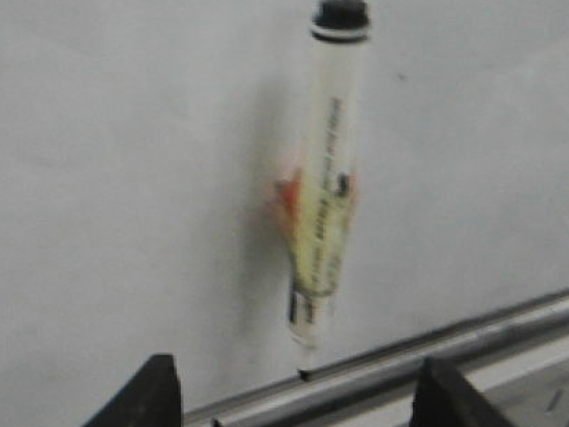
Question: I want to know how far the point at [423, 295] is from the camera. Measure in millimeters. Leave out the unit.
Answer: 292

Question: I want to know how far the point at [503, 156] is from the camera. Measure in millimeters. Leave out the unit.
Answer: 268

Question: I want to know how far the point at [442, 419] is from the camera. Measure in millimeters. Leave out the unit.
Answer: 97

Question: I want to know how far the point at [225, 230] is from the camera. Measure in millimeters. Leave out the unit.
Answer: 215

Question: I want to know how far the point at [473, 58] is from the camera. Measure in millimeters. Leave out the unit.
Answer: 231

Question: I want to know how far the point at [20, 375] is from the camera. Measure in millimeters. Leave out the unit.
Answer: 206

